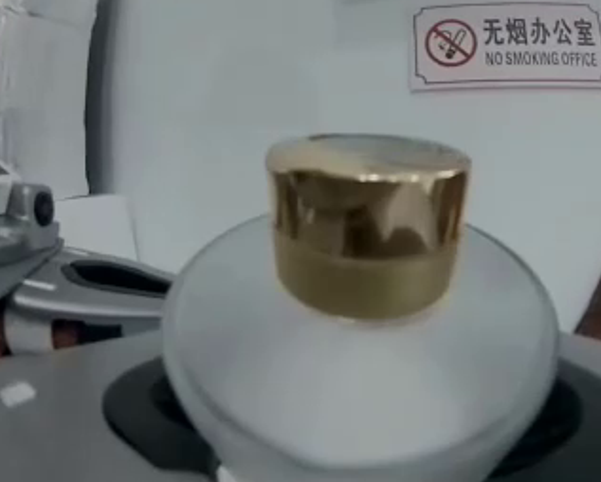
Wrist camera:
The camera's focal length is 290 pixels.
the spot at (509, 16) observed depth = 210 mm
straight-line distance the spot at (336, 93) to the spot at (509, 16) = 241 mm
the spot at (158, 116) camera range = 490 mm
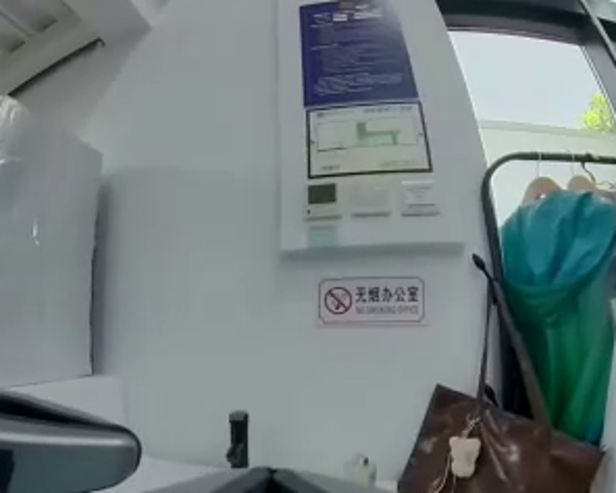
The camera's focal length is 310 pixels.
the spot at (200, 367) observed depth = 712 mm
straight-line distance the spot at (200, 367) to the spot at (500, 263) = 735 mm
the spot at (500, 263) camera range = 635 mm
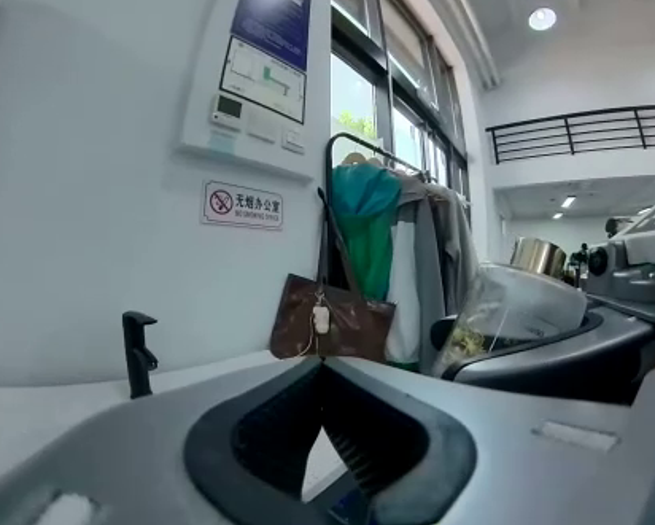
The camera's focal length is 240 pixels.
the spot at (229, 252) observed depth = 600 mm
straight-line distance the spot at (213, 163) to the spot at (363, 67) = 1609 mm
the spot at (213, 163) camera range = 549 mm
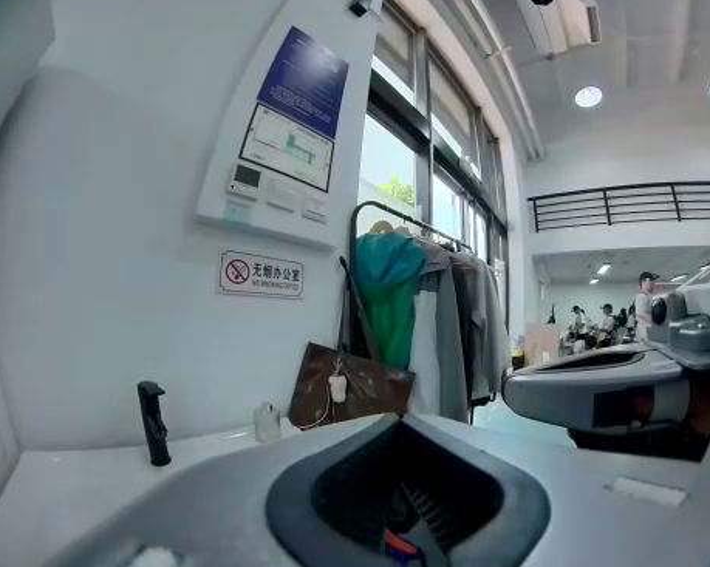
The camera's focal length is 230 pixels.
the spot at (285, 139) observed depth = 657 mm
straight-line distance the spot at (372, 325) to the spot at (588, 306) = 6189 mm
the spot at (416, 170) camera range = 1751 mm
